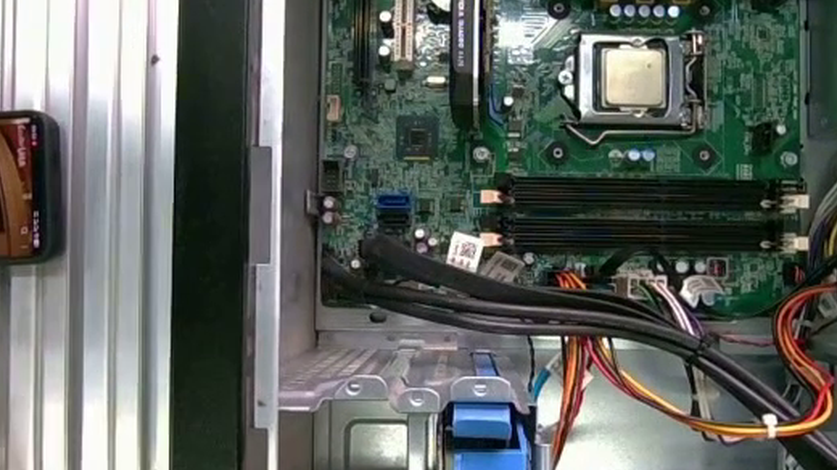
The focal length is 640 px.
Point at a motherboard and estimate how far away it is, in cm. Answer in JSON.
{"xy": [562, 45], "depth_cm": 32.6}
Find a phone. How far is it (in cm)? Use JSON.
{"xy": [0, 156], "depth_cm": 32.6}
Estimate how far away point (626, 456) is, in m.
0.337
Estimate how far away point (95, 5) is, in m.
0.344
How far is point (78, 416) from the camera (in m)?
0.339
